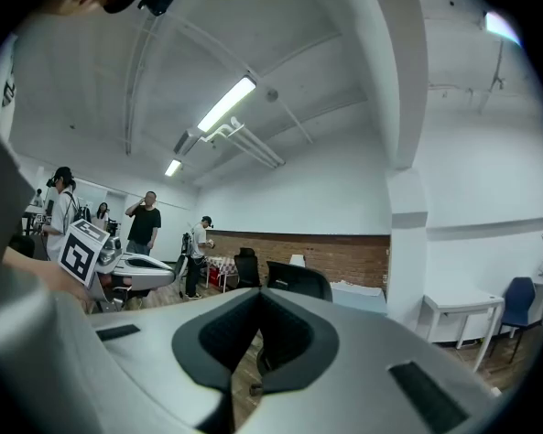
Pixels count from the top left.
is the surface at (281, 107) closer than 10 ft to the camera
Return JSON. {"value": true}
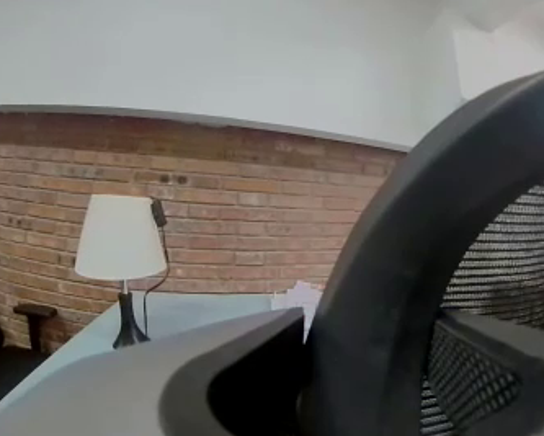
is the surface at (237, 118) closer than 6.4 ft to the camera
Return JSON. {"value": true}
